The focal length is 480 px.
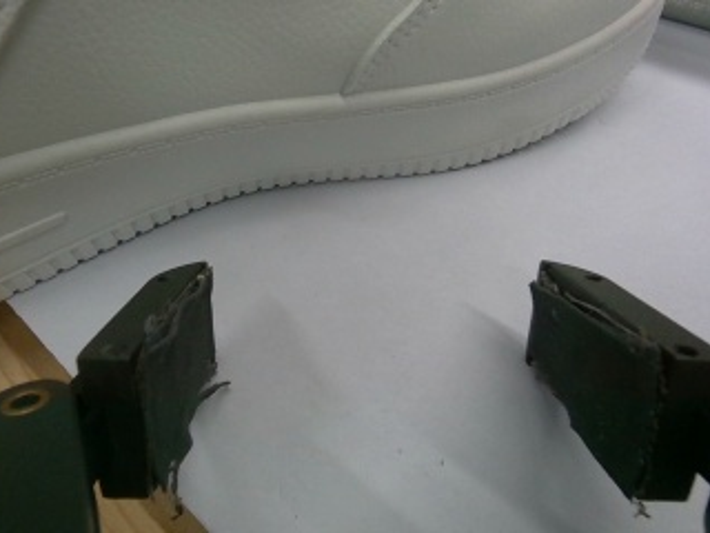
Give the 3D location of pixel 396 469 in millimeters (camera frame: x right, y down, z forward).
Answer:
(8, 39, 93)

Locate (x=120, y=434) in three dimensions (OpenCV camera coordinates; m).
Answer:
(-0.031, 0.022, 0.061)

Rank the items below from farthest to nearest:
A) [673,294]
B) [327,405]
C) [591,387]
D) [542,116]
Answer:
1. [542,116]
2. [673,294]
3. [327,405]
4. [591,387]

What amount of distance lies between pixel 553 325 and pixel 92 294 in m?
0.104

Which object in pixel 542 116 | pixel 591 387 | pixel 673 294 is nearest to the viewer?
pixel 591 387

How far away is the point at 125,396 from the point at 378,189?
97 millimetres

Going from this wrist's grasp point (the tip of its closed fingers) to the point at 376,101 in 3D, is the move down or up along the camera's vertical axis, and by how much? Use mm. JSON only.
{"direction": "up", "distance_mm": 47}

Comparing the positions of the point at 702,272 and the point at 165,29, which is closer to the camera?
the point at 165,29

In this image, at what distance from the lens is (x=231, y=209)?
0.442ft

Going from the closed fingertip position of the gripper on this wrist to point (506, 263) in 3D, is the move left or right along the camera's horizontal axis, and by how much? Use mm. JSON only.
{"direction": "right", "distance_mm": 36}

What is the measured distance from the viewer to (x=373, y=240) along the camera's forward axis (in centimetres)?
12.9

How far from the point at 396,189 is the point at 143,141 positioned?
0.228 ft

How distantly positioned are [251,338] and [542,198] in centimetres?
9.1

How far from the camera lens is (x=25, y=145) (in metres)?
0.094

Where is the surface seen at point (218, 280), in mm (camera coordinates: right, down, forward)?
(-34, 4, 119)

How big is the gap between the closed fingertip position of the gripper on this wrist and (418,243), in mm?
25

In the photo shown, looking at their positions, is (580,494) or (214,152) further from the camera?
(214,152)

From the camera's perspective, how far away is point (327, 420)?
99 millimetres

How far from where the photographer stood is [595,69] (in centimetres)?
14.4

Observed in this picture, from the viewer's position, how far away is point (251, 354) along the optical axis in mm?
107

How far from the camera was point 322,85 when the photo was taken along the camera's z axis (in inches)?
4.42

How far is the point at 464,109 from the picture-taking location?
0.129 meters

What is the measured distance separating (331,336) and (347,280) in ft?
0.053

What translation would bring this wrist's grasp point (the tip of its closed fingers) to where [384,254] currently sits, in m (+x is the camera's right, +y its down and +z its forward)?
(0.005, -0.010, 0.013)

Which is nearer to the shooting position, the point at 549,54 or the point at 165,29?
the point at 165,29

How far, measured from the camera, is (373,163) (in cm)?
13.6

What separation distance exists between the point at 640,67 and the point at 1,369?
0.753 feet
